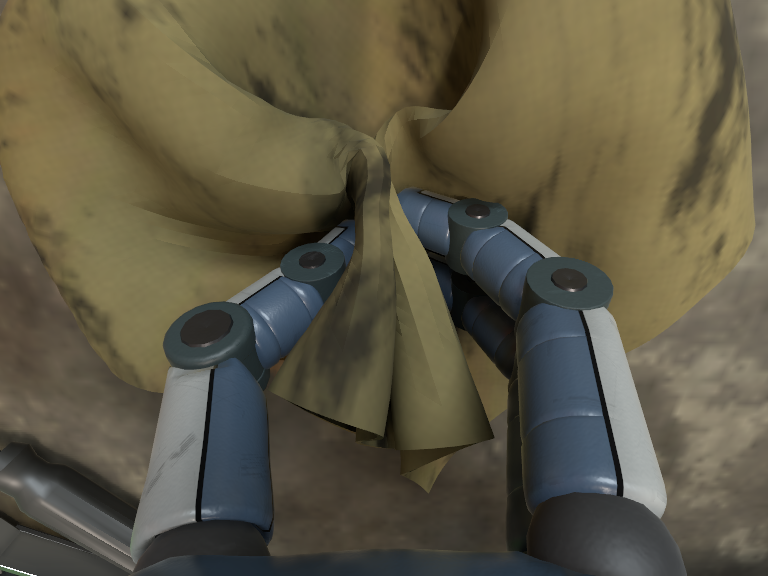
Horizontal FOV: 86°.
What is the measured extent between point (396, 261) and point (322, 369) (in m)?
0.031

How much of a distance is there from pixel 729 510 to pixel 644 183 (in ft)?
0.564

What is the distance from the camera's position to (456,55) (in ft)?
0.314

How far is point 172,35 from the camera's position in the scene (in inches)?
2.83

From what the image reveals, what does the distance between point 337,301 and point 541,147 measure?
0.050m

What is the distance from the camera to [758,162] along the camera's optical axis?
0.379 feet

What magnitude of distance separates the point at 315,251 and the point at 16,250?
102mm

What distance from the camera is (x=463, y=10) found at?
85mm

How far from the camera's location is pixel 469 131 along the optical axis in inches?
3.12

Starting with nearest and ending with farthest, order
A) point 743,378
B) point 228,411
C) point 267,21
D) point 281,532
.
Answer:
point 228,411 < point 267,21 < point 743,378 < point 281,532

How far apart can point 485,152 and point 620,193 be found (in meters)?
0.033

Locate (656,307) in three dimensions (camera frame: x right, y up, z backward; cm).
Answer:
(6.7, -0.5, -10.3)

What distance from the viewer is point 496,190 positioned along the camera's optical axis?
91 millimetres

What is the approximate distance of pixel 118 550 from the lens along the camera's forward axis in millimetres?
164

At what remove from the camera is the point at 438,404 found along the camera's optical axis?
8.5 centimetres

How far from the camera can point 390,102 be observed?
10.8 centimetres

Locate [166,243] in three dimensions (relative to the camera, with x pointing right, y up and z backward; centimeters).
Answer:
(-5.5, 1.1, -10.5)

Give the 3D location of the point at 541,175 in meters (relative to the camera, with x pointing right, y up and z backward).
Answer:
(0.034, 0.024, -0.088)

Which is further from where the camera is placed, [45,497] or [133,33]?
[45,497]

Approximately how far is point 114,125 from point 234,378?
63mm

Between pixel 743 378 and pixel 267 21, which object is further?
pixel 743 378

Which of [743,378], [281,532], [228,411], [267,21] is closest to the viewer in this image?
[228,411]
